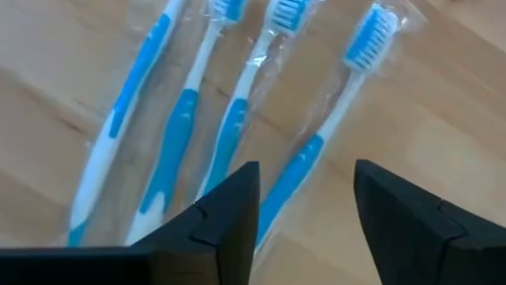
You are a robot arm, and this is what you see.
Prompt: Say how far the tool tip is from the wrapped toothbrushes at (233, 122). (Unit: cm) Use a full sentence.
Response: Right now, the wrapped toothbrushes at (233, 122) is 6 cm from the gripper tips.

